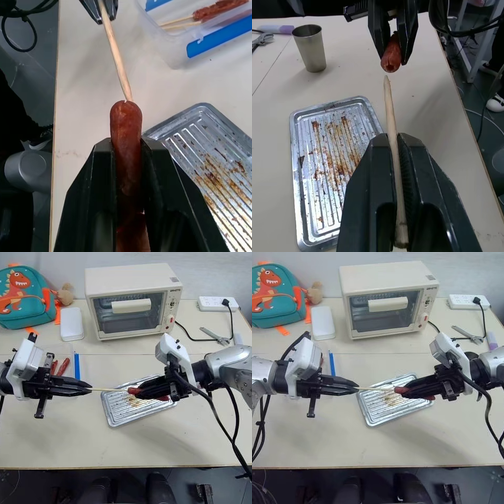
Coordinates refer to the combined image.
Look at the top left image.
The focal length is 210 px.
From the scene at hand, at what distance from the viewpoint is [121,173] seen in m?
0.081

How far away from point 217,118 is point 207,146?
0.043 meters

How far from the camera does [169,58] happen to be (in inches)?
12.60

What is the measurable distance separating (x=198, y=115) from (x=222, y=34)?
12.5 centimetres

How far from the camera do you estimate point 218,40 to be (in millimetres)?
297

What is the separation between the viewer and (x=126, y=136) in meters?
0.085

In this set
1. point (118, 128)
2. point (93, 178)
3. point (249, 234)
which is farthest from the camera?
point (249, 234)

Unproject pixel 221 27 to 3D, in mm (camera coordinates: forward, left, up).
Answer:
(287, -131, 135)

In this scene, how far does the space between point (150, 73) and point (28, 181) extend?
0.307 meters

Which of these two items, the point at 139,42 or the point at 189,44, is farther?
the point at 139,42

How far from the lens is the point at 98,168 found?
0.221ft

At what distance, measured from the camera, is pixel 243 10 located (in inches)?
11.27

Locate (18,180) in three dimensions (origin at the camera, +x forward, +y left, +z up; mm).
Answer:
(389, 207, -105)

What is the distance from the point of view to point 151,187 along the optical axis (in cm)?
6.7

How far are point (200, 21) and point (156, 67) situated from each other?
0.381 ft

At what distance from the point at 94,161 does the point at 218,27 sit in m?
0.293

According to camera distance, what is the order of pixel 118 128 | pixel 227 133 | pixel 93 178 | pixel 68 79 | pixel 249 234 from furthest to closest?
pixel 68 79, pixel 227 133, pixel 249 234, pixel 118 128, pixel 93 178

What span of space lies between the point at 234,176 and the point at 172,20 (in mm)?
309

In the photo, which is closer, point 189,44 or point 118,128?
point 118,128

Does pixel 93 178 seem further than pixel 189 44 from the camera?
No

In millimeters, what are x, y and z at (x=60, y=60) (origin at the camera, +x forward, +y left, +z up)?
(403, 130, 130)

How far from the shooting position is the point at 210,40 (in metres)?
0.291

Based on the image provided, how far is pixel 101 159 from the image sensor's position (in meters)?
0.072
